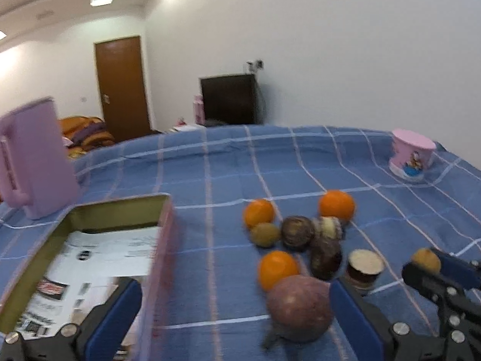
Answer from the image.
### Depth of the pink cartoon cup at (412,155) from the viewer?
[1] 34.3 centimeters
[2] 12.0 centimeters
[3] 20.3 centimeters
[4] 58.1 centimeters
[1] 34.3 centimeters

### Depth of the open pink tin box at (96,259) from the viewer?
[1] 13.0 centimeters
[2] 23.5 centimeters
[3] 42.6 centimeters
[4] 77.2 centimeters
[2] 23.5 centimeters

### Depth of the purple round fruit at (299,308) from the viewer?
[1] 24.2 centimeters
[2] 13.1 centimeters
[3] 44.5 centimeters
[2] 13.1 centimeters

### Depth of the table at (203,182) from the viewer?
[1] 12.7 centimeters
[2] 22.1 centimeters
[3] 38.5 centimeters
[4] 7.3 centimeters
[3] 38.5 centimeters

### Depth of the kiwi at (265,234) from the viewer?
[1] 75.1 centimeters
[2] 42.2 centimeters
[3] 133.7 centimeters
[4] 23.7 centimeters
[4] 23.7 centimeters

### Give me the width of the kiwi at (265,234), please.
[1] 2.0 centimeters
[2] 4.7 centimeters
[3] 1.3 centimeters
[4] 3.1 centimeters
[4] 3.1 centimeters

